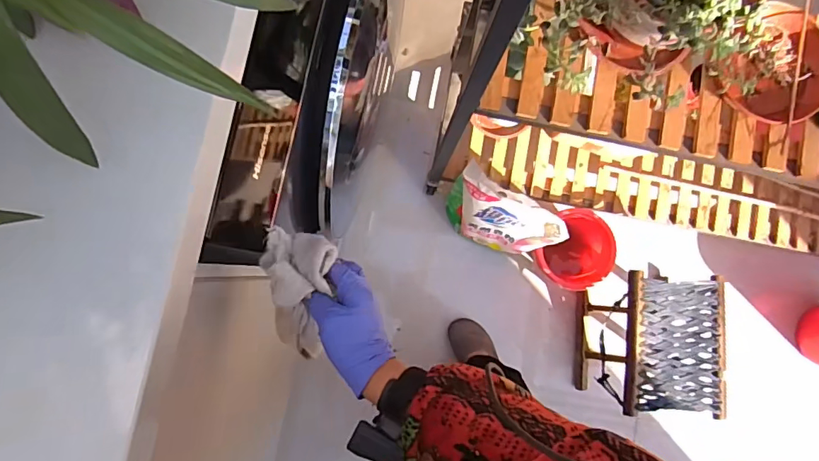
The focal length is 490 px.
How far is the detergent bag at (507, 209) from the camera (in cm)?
110.4
